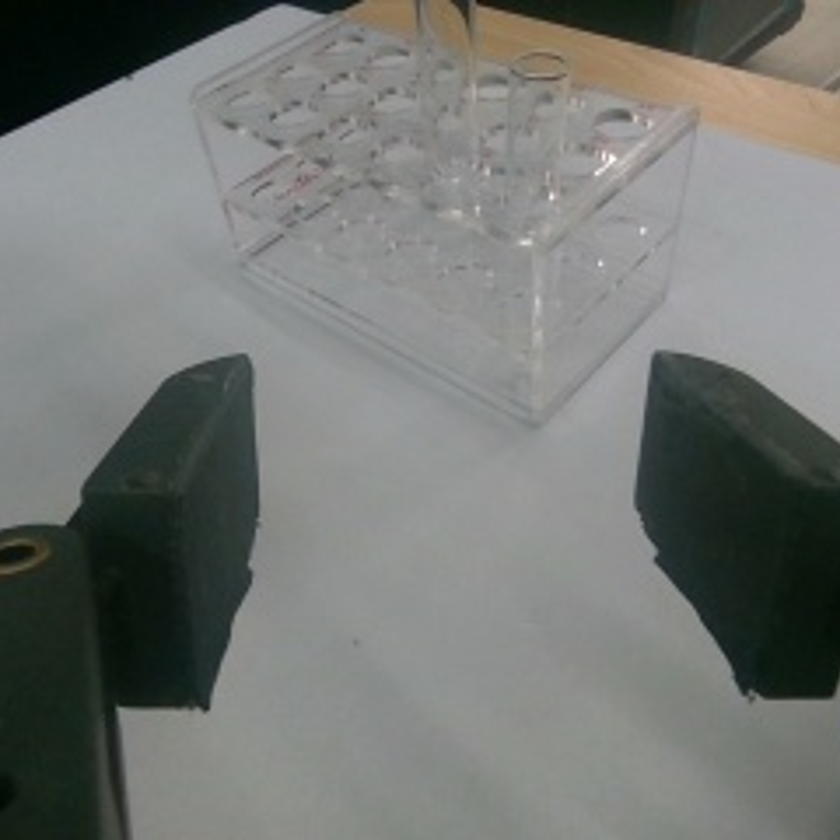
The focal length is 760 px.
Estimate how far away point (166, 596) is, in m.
0.075
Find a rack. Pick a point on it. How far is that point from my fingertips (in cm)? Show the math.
Where the fingertips would meet: at (454, 464), depth ≈ 11.2 cm
Rack: at (442, 278), depth ≈ 24.0 cm
Ahead = object depth - fingertip depth = 24.0 - 11.2 = 12.8 cm
Right of the fingertips ≈ 0.6 cm
Down from the fingertips ≈ -5.1 cm
Total distance = √(ahead² + right² + down²) = √(12.8² + 0.6² + (-5.1)²) = 13.8 cm
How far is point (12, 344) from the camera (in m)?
0.303
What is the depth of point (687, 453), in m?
0.092
